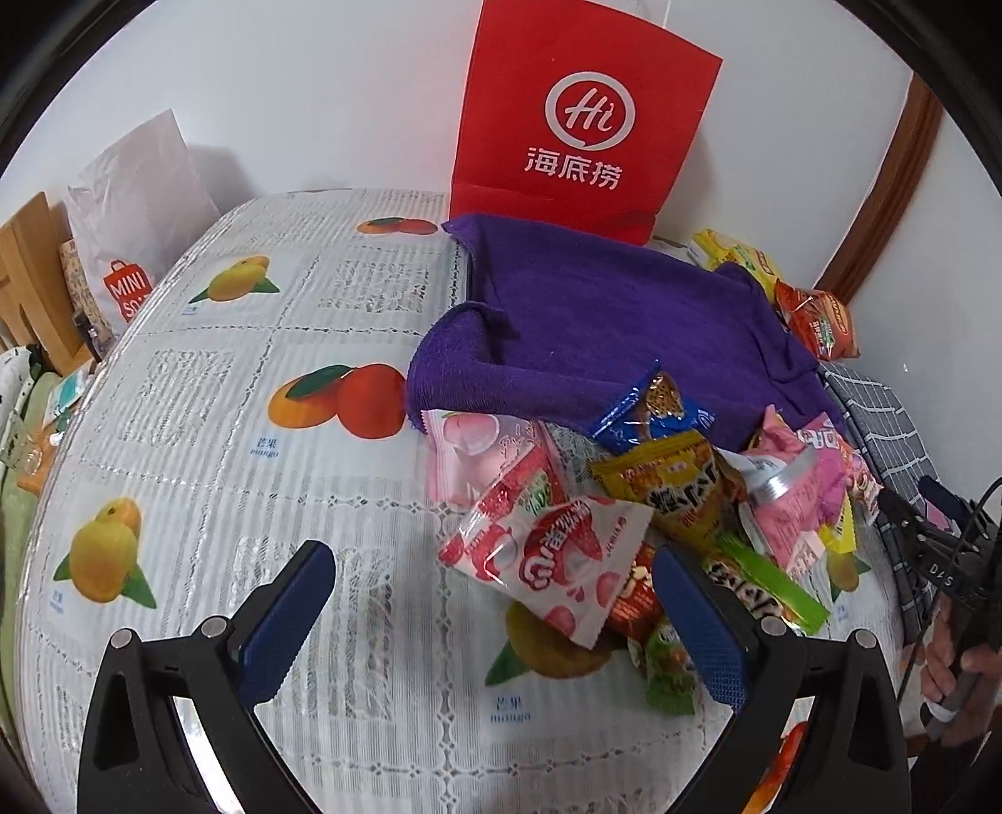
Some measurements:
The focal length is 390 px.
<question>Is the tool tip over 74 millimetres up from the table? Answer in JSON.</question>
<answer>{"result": false}</answer>
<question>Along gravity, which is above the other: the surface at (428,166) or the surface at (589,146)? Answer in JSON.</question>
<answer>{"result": "surface at (589,146)"}</answer>
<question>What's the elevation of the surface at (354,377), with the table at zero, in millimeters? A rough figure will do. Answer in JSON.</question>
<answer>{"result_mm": 0}</answer>
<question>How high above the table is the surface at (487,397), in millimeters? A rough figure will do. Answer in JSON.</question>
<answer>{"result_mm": 22}</answer>
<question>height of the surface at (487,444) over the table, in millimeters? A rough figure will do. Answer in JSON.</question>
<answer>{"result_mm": 20}</answer>
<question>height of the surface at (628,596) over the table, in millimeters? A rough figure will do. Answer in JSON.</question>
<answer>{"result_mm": 17}</answer>
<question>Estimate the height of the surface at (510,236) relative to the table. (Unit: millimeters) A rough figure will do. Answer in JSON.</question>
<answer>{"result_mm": 22}</answer>
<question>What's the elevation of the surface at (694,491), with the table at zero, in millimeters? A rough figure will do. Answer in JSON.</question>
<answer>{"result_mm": 41}</answer>
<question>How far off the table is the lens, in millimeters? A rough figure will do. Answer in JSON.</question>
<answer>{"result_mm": 166}</answer>
